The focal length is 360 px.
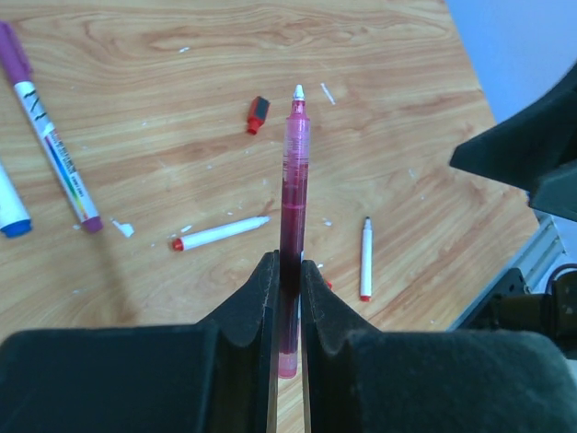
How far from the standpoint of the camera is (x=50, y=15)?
24.6 cm

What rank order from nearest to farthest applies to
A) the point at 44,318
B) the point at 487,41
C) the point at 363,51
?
the point at 44,318
the point at 363,51
the point at 487,41

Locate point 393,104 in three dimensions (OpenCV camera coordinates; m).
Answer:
(0.133, -0.141, 0.452)

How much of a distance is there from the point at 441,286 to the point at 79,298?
1.209 ft

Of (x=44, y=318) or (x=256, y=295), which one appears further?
(x=44, y=318)

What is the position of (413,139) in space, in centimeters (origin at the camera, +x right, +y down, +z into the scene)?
(16.1, -9.8, 45.8)

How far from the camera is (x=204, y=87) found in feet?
0.99

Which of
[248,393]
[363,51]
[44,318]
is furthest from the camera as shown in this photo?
[363,51]

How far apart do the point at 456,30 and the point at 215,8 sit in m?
0.48

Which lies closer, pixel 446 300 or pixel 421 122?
pixel 446 300

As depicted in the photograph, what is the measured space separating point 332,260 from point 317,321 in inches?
10.09

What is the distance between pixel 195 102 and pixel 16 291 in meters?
0.18

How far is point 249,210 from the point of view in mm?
298

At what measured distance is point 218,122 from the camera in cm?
30.1

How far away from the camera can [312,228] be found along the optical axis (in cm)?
33.1

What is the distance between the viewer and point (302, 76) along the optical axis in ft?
1.22

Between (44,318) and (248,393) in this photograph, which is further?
(44,318)

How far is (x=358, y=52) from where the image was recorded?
0.44 m

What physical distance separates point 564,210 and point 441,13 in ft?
1.90

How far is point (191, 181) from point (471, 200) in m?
0.41

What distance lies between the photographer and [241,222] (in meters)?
0.28

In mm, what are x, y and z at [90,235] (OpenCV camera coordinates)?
(-126, 12, 228)

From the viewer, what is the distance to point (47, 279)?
210 millimetres
